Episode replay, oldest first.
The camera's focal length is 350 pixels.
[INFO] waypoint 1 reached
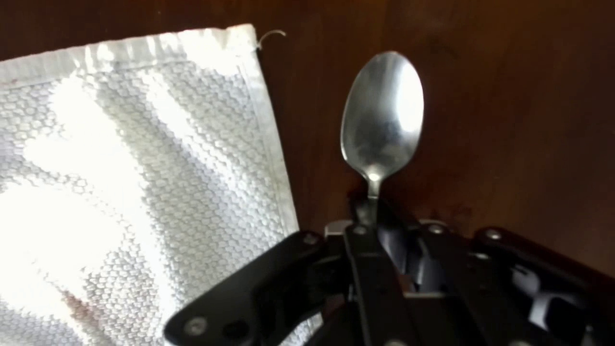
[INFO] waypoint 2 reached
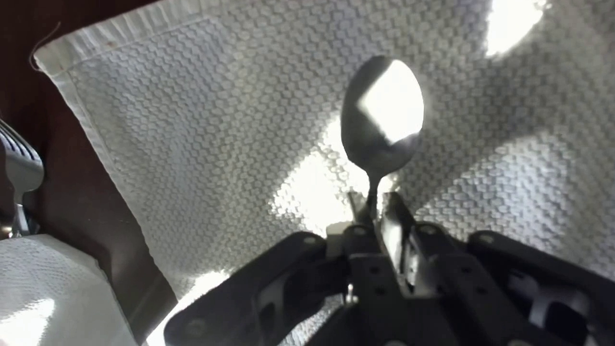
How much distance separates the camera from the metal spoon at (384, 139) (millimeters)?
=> 140
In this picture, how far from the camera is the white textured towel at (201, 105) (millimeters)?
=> 171
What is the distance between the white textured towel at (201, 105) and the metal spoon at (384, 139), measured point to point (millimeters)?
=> 90
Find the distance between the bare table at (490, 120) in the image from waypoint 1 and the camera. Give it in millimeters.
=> 155
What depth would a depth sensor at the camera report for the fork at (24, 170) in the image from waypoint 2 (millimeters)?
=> 223
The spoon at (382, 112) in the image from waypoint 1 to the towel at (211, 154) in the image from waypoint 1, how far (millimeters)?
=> 80
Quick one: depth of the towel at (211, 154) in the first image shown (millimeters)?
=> 164
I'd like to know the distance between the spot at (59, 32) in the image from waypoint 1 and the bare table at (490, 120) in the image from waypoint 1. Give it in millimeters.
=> 198
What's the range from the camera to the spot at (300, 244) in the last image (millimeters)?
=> 116
